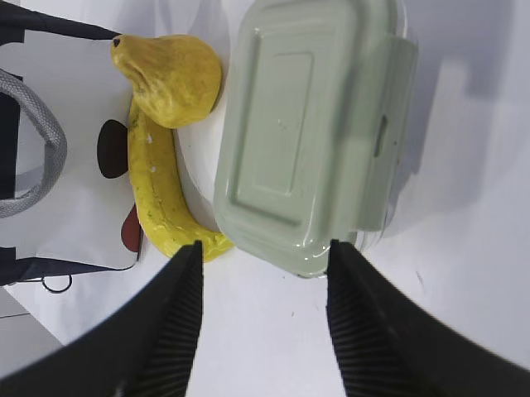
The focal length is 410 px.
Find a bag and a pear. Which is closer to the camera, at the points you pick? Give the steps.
Bag: at (69, 222), depth ≈ 35.8 cm
Pear: at (174, 72), depth ≈ 29.9 cm
Comparison: 29.9 < 35.8
Answer: pear
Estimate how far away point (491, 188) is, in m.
0.19
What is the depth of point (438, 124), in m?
0.21
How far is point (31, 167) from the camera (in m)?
0.32
